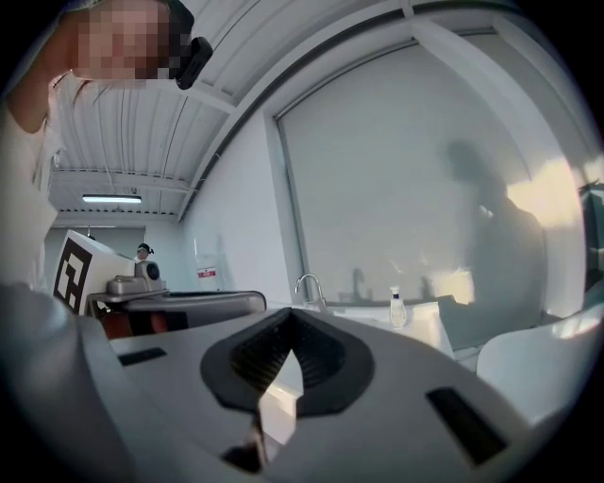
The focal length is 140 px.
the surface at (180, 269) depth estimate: 3.076 m
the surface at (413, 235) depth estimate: 0.581 m
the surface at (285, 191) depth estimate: 1.050 m
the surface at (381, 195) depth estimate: 0.679 m
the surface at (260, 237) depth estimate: 1.047 m
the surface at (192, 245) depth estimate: 2.559 m
